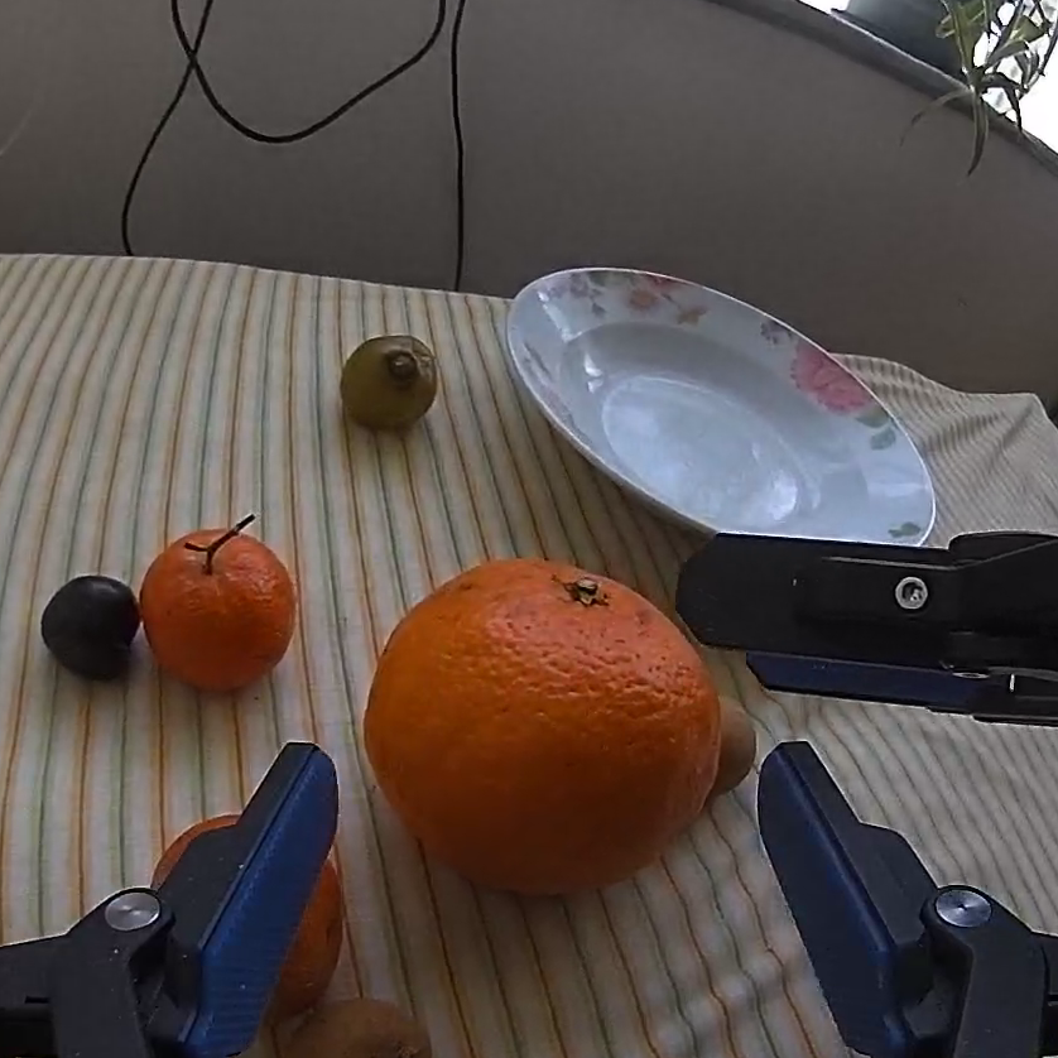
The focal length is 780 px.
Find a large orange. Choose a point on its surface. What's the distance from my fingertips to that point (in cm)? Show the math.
Where the fingertips would meet: pixel (548, 756), depth ≈ 13.1 cm
Large orange: pixel (539, 730), depth ≈ 12.8 cm
Forward = object depth - fingertip depth = 12.8 - 13.1 = -0.3 cm
Right of the fingertips ≈ -0.2 cm
Down from the fingertips ≈ -0.5 cm
Straight-line distance = √(forward² + right² + down²) = √((-0.3)² + (-0.2)² + (-0.5)²) = 0.6 cm
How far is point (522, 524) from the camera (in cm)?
24.4
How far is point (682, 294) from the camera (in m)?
0.336
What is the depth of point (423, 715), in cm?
13.3
